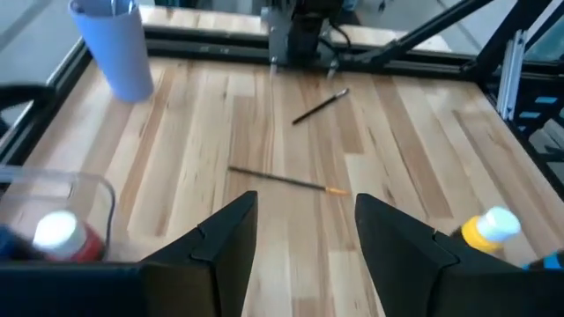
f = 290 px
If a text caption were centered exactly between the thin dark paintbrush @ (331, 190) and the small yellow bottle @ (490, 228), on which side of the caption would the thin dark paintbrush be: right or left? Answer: left
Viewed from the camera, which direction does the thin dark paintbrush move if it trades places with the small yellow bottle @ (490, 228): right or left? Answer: right
